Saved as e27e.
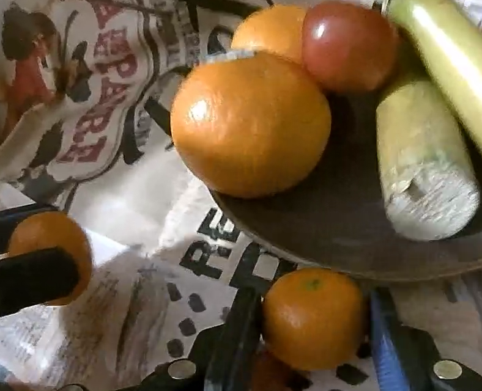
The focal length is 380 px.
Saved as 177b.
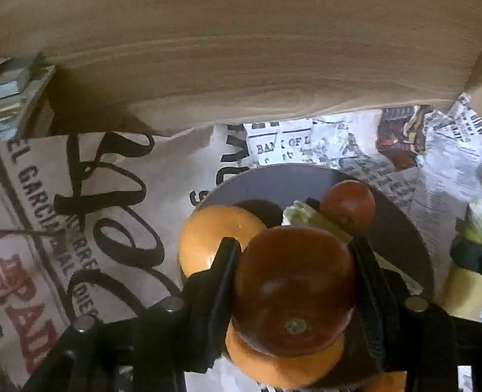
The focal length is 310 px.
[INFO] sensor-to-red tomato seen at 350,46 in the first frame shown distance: 13.6 centimeters
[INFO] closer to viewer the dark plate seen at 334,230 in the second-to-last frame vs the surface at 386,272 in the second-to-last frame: The surface at 386,272 in the second-to-last frame
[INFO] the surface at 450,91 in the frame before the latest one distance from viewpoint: 13.2 centimeters
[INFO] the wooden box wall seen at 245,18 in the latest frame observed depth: 22.2 centimeters
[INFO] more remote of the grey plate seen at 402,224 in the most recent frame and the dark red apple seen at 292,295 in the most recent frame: The grey plate
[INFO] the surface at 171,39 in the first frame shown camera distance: 28.7 centimeters
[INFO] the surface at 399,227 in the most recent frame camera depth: 24.3 centimeters
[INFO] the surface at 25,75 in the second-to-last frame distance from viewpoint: 32.9 centimeters
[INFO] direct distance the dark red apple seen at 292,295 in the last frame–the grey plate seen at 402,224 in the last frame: 19.7 centimeters
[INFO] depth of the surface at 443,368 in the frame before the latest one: 6.8 centimeters
